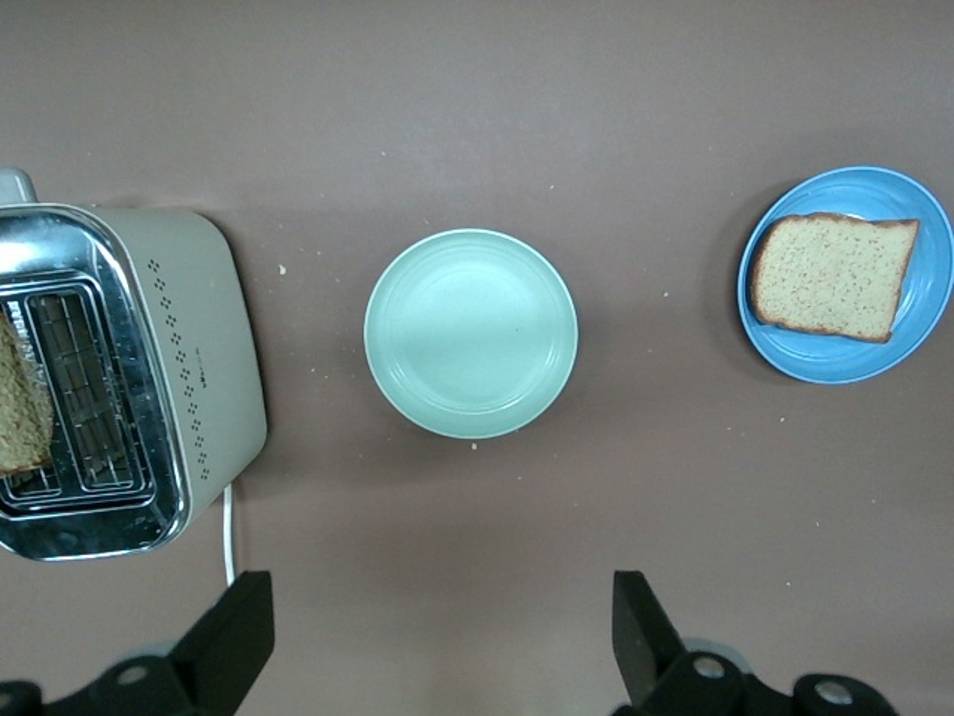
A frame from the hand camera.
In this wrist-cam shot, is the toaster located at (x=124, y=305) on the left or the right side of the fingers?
left
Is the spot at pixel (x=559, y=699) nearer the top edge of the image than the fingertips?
no
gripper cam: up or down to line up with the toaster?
up
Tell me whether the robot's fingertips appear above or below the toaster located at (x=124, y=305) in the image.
below
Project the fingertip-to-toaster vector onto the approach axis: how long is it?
approximately 0.22 m
